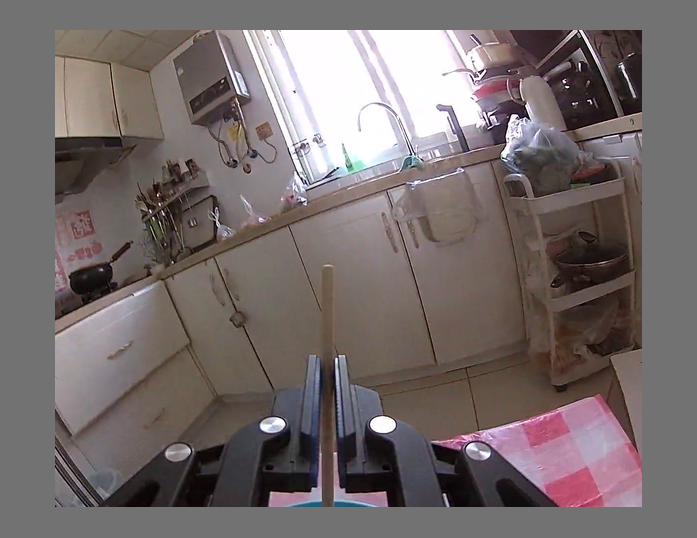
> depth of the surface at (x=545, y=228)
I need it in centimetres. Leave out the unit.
83
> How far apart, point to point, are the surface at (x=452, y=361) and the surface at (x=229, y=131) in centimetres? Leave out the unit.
163
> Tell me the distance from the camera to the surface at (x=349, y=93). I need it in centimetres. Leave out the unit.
145
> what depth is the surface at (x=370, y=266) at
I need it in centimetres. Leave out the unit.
104
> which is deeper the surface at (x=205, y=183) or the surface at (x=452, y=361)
surface at (x=205, y=183)
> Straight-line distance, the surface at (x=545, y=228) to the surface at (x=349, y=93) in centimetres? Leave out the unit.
119
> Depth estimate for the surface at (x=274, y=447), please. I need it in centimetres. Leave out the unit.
7
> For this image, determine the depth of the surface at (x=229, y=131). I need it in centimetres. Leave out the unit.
152
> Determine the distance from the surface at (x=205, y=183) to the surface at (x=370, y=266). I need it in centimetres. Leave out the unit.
120
